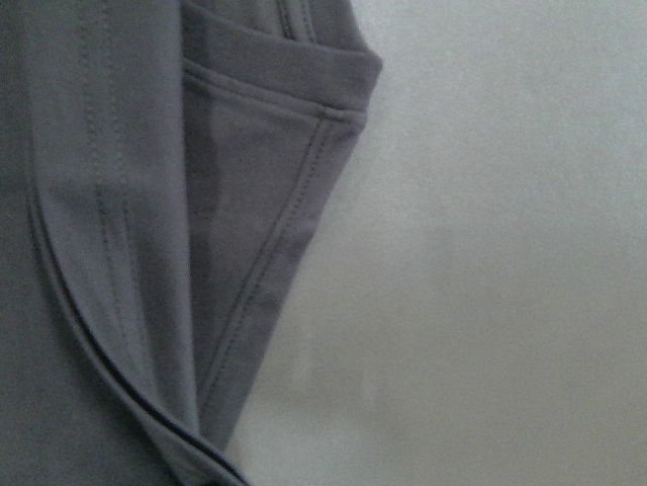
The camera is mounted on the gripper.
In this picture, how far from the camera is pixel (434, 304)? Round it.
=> 6 in.
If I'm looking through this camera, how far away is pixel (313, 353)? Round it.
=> 6 in.
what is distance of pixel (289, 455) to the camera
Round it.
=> 6 in.
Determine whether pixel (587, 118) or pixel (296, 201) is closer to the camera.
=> Pixel (296, 201).
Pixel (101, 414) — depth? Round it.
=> 5 in.
